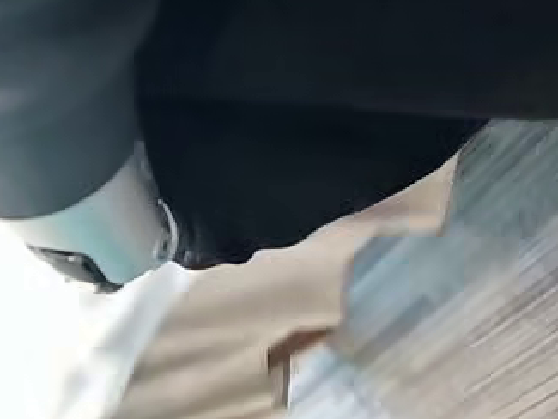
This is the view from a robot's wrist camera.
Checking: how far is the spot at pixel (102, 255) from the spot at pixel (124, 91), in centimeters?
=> roughly 4.1 centimeters
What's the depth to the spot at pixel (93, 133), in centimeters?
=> roughly 10.7 centimeters
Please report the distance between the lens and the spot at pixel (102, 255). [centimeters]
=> roughly 12.7 centimeters
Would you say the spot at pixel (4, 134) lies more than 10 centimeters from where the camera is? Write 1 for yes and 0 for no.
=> 0
